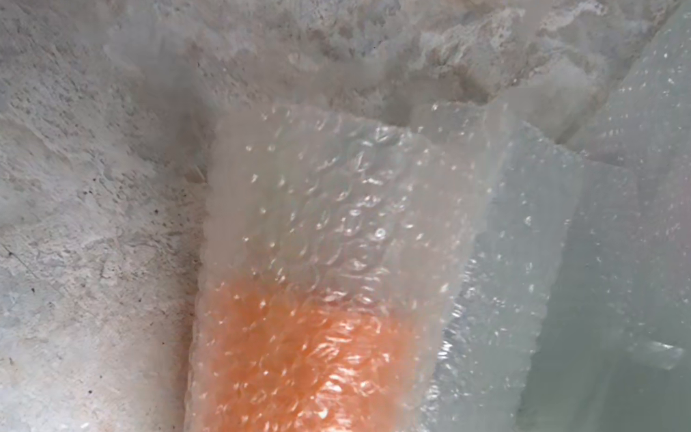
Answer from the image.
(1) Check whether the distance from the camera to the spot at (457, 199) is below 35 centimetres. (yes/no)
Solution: Yes.
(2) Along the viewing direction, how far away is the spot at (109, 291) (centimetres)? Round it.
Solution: 17 centimetres.
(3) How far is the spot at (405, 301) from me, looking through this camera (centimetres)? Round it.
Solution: 17 centimetres.
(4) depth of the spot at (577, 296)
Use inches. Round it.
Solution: 15 inches.
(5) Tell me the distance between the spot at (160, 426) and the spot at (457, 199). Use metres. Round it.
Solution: 0.15 metres.
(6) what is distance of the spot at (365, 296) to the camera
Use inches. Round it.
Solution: 6 inches.
